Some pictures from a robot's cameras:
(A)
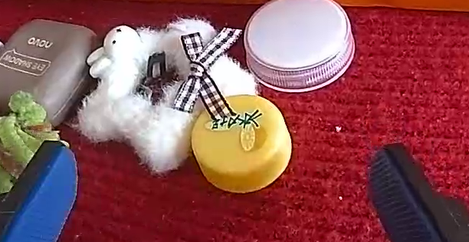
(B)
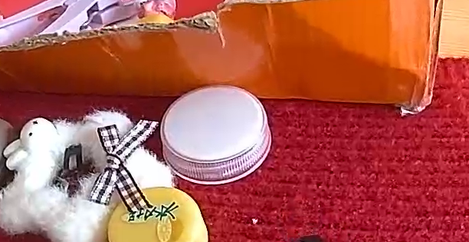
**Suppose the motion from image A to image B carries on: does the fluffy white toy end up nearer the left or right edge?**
left

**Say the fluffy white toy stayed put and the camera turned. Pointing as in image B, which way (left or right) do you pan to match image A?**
left

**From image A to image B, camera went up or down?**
up

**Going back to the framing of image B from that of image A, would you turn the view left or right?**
right

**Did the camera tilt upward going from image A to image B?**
yes

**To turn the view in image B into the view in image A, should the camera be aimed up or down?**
down

